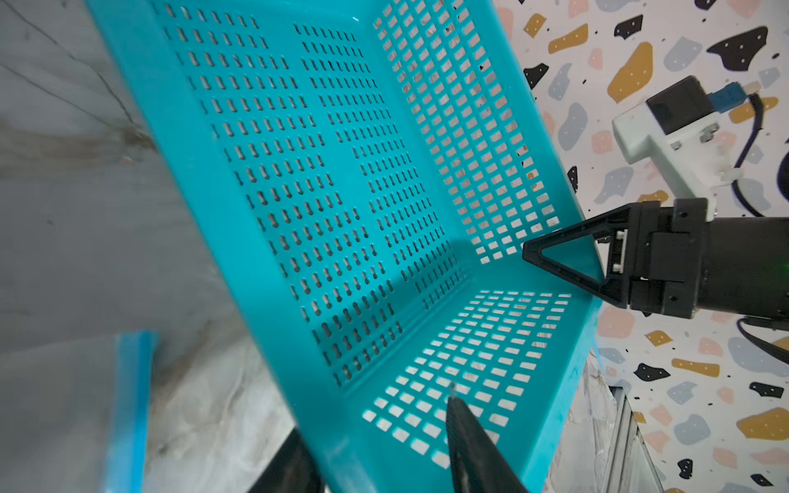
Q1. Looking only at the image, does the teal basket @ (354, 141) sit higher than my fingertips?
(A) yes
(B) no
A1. A

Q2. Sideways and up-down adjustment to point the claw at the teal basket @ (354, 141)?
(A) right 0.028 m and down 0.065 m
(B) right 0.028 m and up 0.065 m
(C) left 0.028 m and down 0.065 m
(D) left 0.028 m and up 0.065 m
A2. D

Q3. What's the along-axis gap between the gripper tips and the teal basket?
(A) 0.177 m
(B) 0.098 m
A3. A

